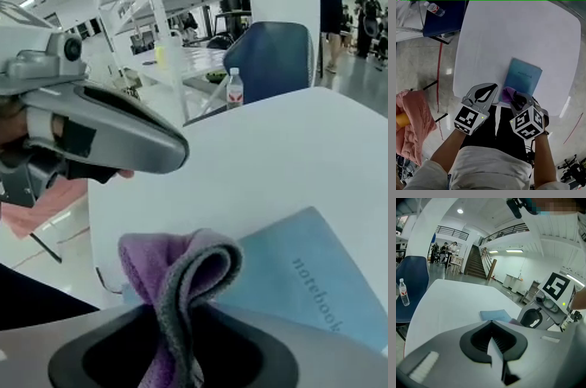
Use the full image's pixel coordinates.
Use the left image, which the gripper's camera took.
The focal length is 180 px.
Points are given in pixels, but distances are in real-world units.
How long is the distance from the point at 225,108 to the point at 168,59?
1.151 feet

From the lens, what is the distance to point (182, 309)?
84 millimetres

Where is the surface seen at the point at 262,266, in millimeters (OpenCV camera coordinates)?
(63, 64, 149)

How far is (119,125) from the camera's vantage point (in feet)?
0.317

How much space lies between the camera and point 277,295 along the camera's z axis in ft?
0.424

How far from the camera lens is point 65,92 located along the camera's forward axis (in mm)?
94

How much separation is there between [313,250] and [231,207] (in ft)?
0.320

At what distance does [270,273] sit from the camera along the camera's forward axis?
0.471 feet

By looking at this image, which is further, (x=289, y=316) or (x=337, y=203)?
(x=337, y=203)

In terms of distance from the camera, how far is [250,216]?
19.1 centimetres

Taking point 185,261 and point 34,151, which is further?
point 34,151

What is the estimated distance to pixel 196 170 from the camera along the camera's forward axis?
0.255 metres

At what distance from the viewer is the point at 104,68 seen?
3.973 metres

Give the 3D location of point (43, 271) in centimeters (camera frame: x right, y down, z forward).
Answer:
(-101.6, 51.1, 89.1)

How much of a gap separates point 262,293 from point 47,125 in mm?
200

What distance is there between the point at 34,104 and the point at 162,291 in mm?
135

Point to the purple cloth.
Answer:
(183,271)

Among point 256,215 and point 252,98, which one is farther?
point 252,98
